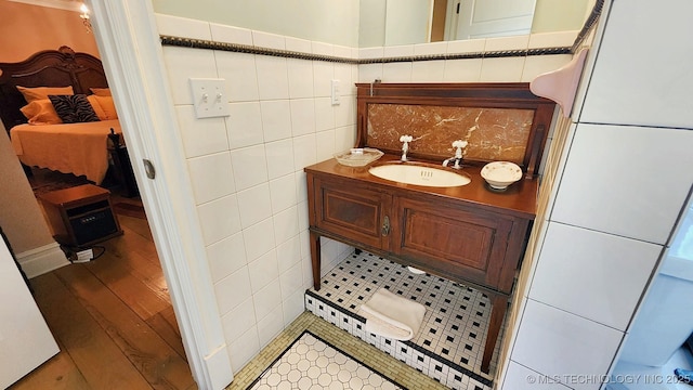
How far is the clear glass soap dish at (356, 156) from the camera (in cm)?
142.5
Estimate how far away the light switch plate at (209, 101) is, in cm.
90.1
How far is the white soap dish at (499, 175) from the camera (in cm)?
110.4
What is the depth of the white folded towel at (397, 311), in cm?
139.9
